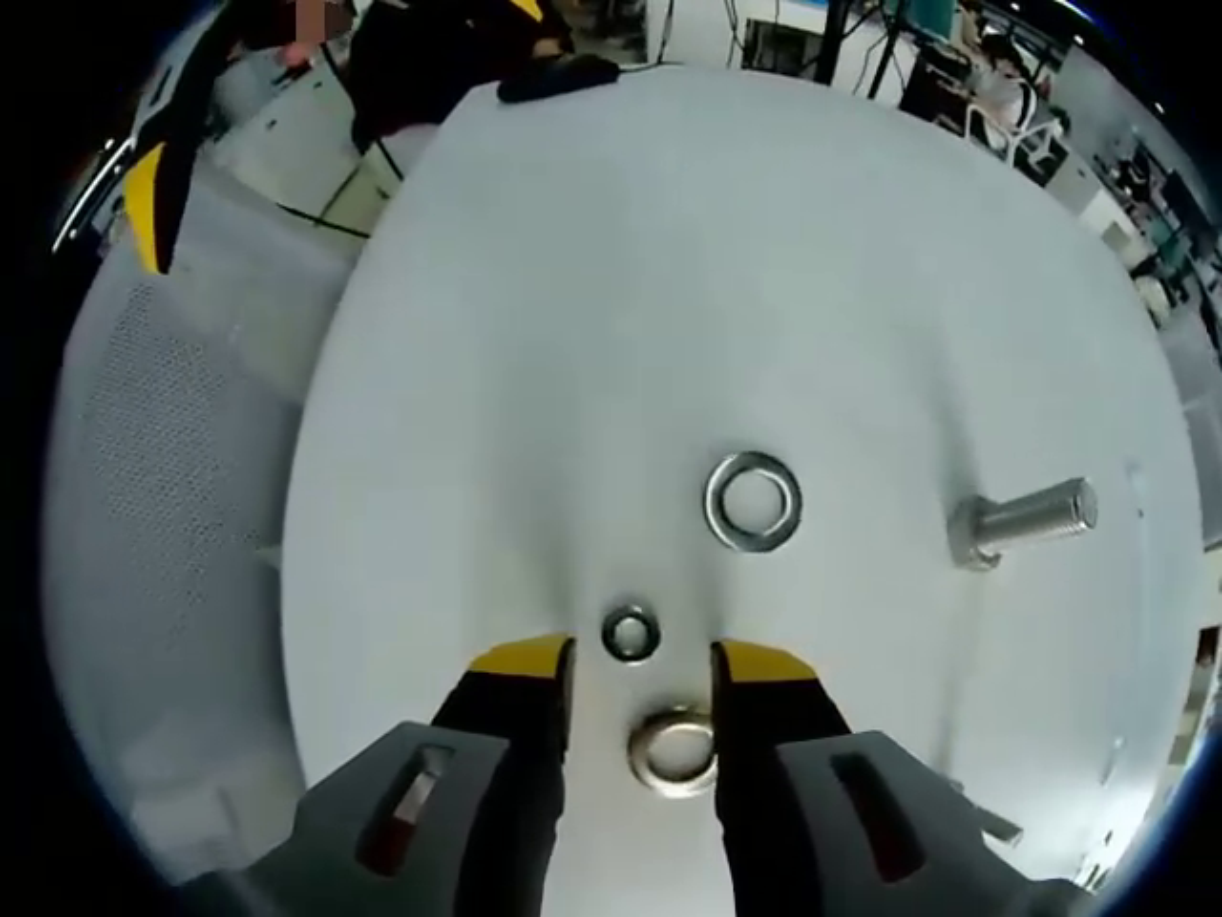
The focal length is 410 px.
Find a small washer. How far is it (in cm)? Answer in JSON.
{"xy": [757, 543], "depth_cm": 12.7}
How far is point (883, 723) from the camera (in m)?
0.10
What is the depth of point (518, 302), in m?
0.16
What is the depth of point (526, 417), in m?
0.14
